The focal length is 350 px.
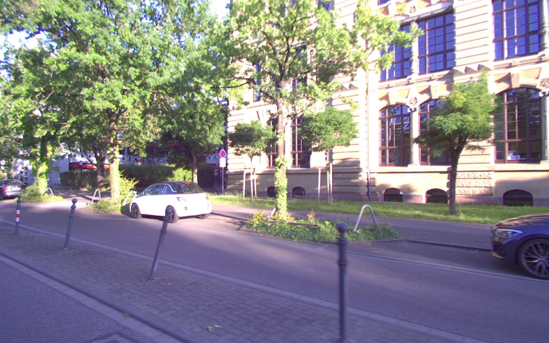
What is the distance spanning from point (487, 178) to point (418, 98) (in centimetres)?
529

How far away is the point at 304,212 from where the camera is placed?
51.1 feet

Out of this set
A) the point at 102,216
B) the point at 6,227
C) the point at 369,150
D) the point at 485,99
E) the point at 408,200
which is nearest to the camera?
the point at 6,227

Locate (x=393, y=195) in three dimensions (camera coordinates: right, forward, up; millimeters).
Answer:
(6827, 20572, -1358)

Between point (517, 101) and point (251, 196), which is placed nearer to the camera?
point (517, 101)

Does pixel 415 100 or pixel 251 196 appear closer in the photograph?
pixel 415 100

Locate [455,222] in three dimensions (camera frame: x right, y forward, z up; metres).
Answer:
(6.00, 12.13, -1.65)

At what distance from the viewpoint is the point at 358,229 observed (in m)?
9.69

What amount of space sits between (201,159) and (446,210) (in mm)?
14691

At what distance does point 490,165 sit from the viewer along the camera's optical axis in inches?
692

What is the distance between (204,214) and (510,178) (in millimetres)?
14393

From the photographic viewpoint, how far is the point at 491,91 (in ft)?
43.0

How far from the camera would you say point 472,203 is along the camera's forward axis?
701 inches

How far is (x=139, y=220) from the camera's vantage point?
1300cm

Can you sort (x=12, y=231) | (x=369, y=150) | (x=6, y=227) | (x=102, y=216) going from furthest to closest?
(x=369, y=150) → (x=102, y=216) → (x=6, y=227) → (x=12, y=231)

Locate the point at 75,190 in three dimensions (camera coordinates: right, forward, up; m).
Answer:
(-23.37, 38.98, -2.15)

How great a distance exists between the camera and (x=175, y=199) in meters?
12.0

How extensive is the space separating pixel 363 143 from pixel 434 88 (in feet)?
14.8

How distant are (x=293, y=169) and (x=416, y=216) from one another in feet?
36.0

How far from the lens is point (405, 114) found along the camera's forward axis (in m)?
20.4

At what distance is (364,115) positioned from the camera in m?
21.1

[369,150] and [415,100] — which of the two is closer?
[415,100]

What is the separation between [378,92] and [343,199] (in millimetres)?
6491
